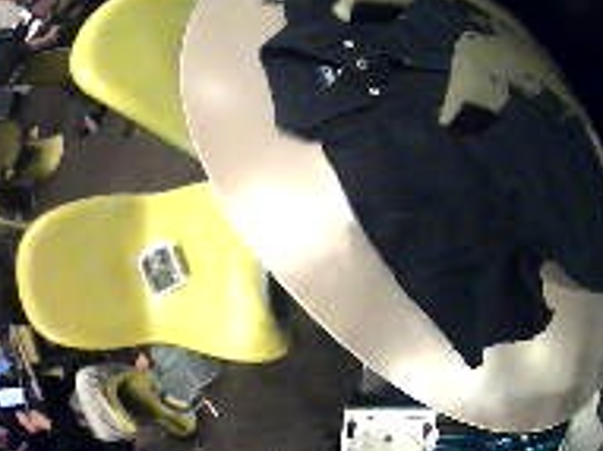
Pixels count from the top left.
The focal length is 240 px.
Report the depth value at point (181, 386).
85.7 centimetres
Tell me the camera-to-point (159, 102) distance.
41.2 centimetres
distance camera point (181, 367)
86.8 centimetres
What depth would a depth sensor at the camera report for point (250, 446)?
92.0 centimetres
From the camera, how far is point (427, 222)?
21.9 centimetres
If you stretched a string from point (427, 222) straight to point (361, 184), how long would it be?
6.8 centimetres
